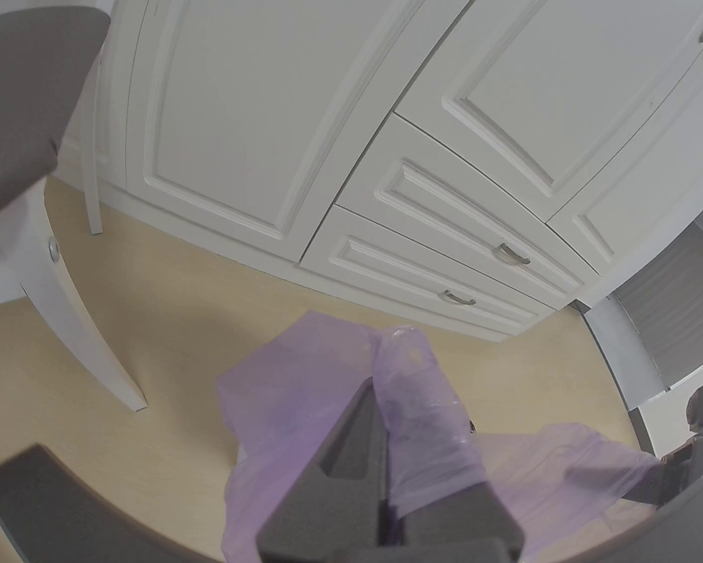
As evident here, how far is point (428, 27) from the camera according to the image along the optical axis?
21.5 cm

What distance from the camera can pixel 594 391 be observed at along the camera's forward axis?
107.4cm

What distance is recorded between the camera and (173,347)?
41.6cm

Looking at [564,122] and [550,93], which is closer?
[550,93]

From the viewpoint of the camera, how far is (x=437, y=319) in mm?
734

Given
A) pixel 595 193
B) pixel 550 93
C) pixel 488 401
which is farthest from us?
pixel 488 401

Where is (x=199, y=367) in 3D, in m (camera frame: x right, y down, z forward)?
(-0.270, 0.155, 0.423)

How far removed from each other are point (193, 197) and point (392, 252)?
409 millimetres

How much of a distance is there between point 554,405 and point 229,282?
1242 mm

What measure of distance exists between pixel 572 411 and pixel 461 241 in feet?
3.64

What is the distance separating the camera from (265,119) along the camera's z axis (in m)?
0.33

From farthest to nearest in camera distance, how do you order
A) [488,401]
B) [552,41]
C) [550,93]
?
[488,401]
[550,93]
[552,41]

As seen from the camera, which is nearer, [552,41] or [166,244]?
[552,41]

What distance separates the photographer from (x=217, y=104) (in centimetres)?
30.6

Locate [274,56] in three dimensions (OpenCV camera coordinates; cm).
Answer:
(-11.2, -28.6, 25.6)

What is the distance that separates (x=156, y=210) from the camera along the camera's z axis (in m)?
0.47

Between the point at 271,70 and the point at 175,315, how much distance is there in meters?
0.45

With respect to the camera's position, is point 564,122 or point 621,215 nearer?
point 564,122

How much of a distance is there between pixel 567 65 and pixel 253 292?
0.72 metres

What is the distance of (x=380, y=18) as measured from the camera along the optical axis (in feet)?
0.70

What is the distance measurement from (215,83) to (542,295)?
895 mm

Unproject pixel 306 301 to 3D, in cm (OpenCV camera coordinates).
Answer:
(-10.7, 4.7, 61.7)

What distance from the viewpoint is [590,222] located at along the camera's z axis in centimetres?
42.4
